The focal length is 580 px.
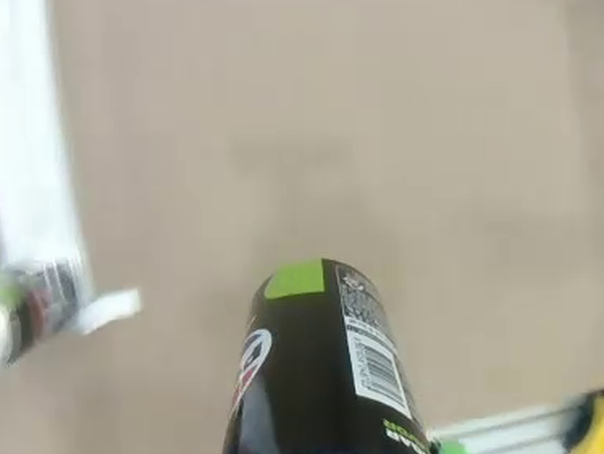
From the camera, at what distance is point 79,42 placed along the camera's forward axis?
431 millimetres

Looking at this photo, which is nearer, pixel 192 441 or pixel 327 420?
pixel 327 420

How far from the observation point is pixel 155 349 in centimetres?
44.7

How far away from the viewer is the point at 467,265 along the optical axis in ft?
1.504

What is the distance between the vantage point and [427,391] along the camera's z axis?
1.517 feet

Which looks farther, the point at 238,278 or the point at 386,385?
the point at 238,278

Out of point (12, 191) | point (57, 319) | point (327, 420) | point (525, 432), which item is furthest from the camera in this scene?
point (525, 432)

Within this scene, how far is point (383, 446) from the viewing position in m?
0.111

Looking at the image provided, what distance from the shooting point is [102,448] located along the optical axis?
447 mm

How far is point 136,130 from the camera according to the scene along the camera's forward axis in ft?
1.436

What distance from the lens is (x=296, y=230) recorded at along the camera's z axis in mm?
449

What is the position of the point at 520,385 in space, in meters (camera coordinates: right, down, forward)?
(0.190, 0.133, 0.466)

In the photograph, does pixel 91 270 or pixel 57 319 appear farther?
pixel 91 270

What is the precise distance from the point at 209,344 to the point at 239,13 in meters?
0.261

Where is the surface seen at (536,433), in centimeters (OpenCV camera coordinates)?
(27.8, 23.6, 61.7)

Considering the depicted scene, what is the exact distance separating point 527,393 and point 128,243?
358 mm

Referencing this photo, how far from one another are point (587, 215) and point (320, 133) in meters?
0.237

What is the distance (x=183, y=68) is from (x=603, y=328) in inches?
16.44

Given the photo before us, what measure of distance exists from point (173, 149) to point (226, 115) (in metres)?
0.048

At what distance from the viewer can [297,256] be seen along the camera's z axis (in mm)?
450

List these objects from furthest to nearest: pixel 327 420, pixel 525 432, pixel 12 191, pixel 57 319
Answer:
1. pixel 525 432
2. pixel 12 191
3. pixel 57 319
4. pixel 327 420

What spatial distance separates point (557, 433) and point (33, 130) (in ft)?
2.096

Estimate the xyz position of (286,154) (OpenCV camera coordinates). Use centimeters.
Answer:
(-1.2, -5.6, 44.6)
